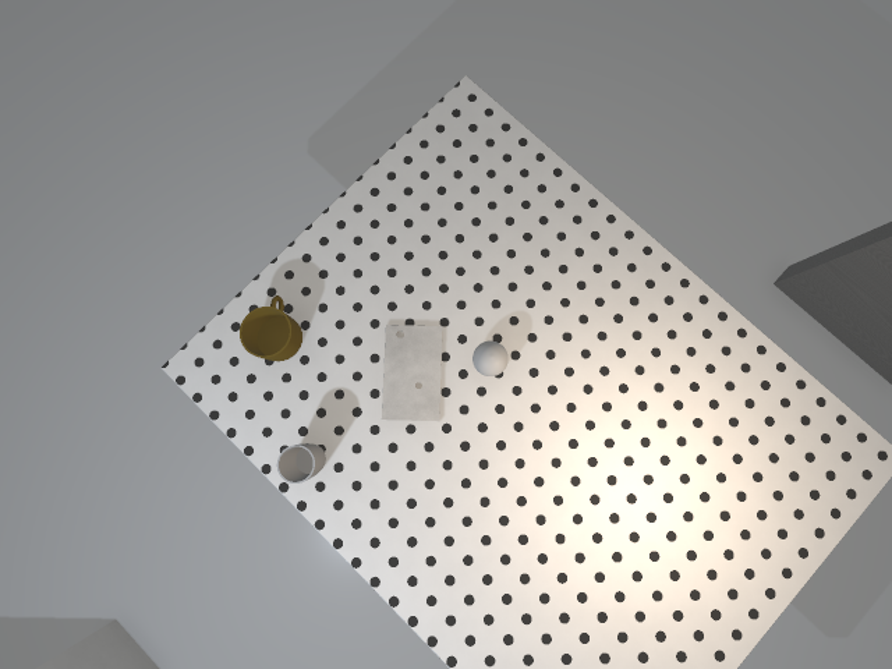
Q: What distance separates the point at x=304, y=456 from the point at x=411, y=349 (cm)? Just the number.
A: 29.9
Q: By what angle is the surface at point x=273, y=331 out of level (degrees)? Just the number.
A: 0
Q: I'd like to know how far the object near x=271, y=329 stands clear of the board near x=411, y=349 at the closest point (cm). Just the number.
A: 17.0
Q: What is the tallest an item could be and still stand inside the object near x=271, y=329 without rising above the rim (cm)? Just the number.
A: 7.9
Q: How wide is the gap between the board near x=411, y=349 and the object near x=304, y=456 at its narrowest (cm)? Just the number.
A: 12.9
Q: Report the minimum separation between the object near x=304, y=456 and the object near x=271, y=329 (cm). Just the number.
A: 17.1
